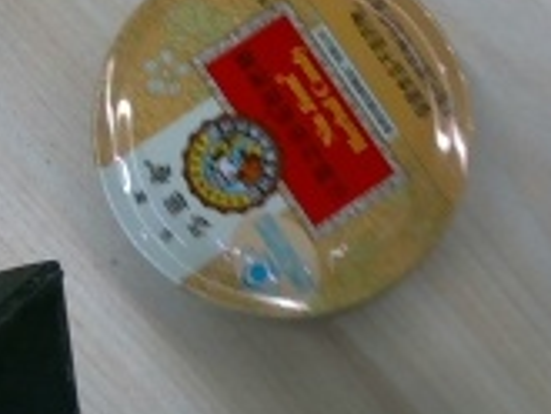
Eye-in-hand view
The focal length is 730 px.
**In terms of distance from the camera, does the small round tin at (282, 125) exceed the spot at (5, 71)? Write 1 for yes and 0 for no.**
0

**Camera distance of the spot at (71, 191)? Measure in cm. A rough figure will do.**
16 cm, roughly.

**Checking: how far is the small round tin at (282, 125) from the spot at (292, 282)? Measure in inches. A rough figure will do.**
Around 1 in, point to point.

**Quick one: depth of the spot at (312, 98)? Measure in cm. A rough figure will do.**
The depth is 13 cm.

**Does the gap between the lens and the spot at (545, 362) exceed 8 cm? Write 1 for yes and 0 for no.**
1

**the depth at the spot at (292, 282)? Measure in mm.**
The spot at (292, 282) sits about 128 mm away.

